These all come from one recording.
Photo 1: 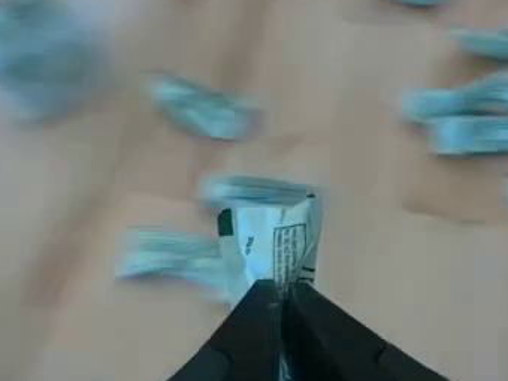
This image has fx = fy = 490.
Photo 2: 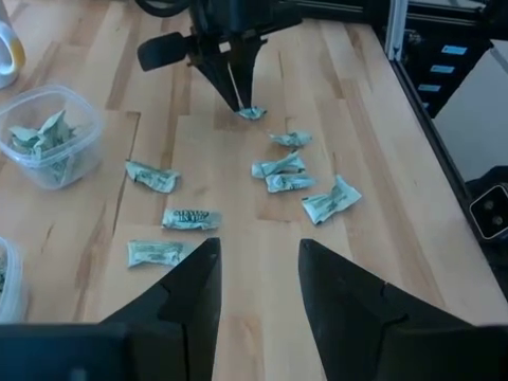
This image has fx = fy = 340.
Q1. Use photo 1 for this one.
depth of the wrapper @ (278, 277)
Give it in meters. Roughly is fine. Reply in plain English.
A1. About 0.11m.

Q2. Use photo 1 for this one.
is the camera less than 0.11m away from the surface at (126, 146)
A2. no

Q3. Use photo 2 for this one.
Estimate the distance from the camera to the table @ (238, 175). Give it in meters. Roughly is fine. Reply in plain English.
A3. Close to 0.36m.

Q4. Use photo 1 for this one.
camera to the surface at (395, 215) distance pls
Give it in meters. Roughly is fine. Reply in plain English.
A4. The camera is 0.22m from the surface at (395, 215).

